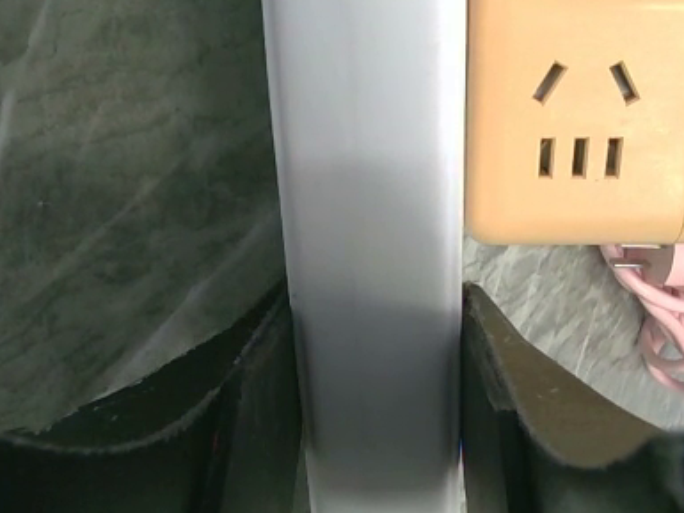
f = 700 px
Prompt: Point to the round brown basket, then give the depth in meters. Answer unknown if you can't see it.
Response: unknown

Prompt: Where in the image can you see the tan cube adapter? Answer unknown if you can't see it.
Response: (603, 93)

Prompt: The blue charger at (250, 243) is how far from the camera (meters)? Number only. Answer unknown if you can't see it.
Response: unknown

